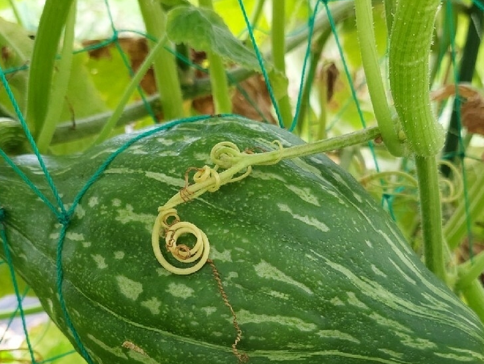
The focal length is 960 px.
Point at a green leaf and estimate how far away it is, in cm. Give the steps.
Position in the image: (207, 35)
Edge pixels: (168, 13), (259, 65)
Size in the image = √((259 − 168)² + (65 − 13)²) = 105 px
Physical size ≈ 5.2 cm
Depth = focal length × physical size / size in the image = 960 × 5.2 / 105 = 47.5 cm
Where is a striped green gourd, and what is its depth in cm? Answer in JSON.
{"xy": [255, 286], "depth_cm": 40.4}
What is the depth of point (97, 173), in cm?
44.1
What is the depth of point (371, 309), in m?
0.414
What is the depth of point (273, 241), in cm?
40.9
